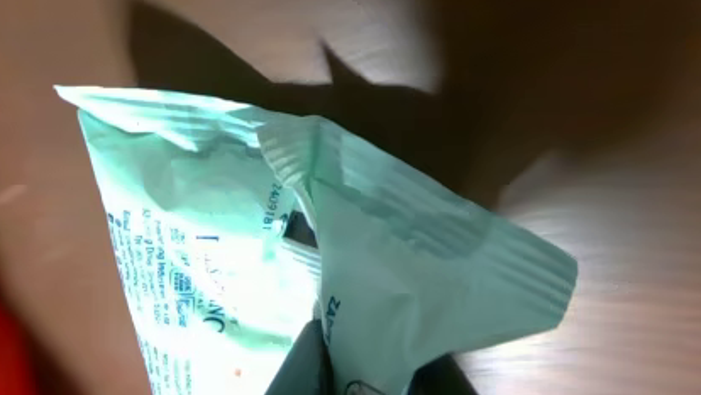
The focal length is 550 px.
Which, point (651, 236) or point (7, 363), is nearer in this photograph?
point (651, 236)

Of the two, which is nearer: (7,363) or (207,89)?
(207,89)

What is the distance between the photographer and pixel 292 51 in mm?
88

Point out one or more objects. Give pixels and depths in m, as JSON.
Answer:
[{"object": "pouch", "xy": [215, 282], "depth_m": 0.095}]

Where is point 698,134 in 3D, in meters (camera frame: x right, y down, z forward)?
(0.050, -0.009, 0.077)

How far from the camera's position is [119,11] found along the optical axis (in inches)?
3.65

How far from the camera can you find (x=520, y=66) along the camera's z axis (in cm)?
7.9

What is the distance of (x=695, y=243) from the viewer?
0.283ft

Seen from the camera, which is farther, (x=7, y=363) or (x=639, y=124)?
(x=7, y=363)

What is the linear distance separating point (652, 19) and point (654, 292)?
0.047m

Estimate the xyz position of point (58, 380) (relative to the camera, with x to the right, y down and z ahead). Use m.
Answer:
(-0.088, 0.055, 0.169)

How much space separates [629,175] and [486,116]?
0.023 meters

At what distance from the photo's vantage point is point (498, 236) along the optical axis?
3.03 inches

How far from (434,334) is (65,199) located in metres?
0.092

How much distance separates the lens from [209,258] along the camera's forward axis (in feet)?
0.303

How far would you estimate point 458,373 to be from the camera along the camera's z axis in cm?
7.3

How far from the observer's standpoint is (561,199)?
0.089m
